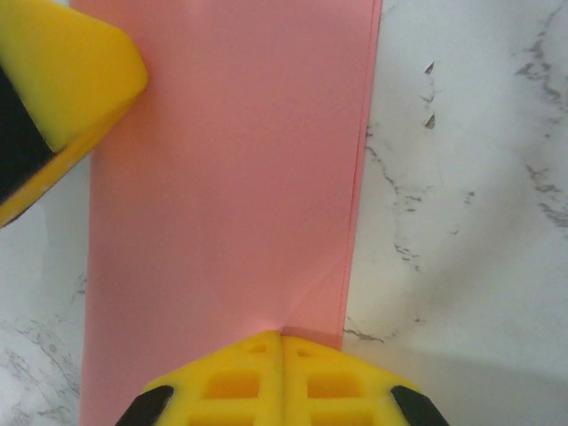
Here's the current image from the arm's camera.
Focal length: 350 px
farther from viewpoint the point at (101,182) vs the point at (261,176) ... the point at (101,182)
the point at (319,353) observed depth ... 8 cm
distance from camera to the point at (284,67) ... 7 cm
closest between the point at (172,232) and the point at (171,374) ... the point at (171,374)
